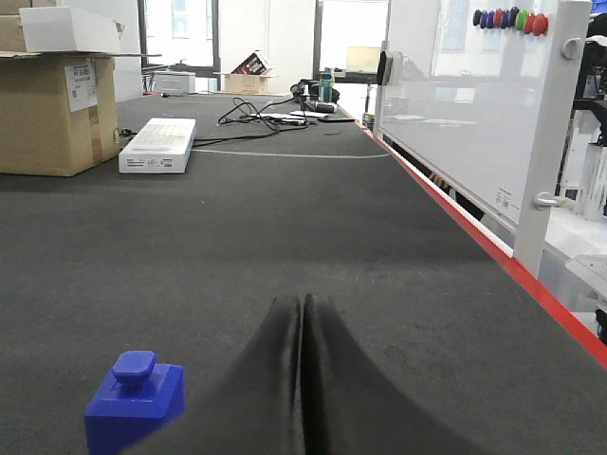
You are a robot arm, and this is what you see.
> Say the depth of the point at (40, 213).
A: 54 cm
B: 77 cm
B
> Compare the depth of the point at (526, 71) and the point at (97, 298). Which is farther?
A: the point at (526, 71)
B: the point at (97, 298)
A
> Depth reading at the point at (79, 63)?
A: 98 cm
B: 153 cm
A
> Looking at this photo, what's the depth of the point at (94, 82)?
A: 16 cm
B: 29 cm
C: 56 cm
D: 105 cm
D
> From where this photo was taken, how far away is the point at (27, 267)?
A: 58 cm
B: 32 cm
A
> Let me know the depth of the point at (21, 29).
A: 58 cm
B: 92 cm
B
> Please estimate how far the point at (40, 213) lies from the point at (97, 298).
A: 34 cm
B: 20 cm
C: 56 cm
A
